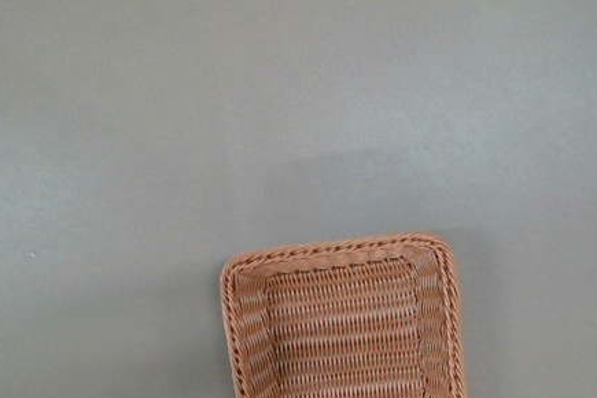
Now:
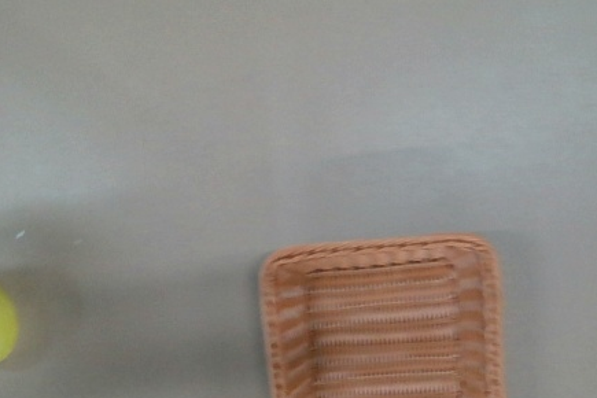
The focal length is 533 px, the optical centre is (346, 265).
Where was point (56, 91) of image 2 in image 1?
[5, 101]
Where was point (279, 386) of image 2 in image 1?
[244, 391]
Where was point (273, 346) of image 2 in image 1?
[237, 352]
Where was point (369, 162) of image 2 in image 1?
[325, 165]
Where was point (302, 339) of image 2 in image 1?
[265, 344]
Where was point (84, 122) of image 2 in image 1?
[35, 133]
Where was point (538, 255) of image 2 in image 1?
[495, 251]
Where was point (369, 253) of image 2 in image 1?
[328, 255]
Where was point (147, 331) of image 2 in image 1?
[108, 342]
